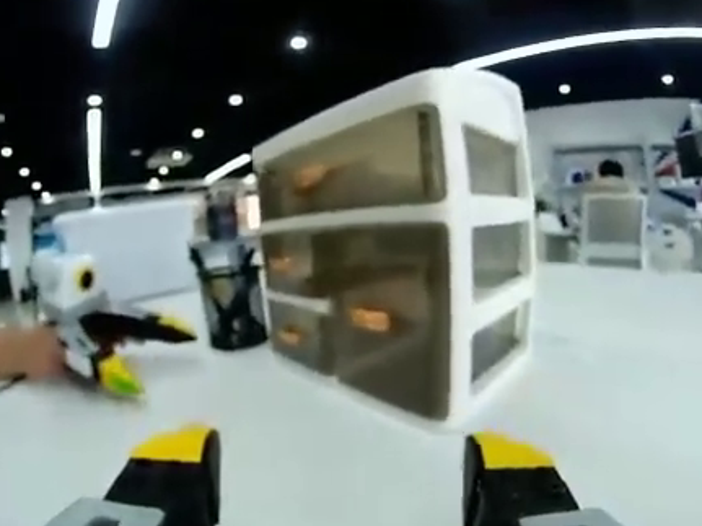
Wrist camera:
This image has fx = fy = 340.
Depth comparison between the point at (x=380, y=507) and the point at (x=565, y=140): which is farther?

The point at (x=565, y=140) lies farther out.

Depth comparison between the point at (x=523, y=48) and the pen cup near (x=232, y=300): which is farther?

The point at (x=523, y=48) lies farther out.

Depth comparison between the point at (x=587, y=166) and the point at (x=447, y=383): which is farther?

The point at (x=587, y=166) lies farther out.

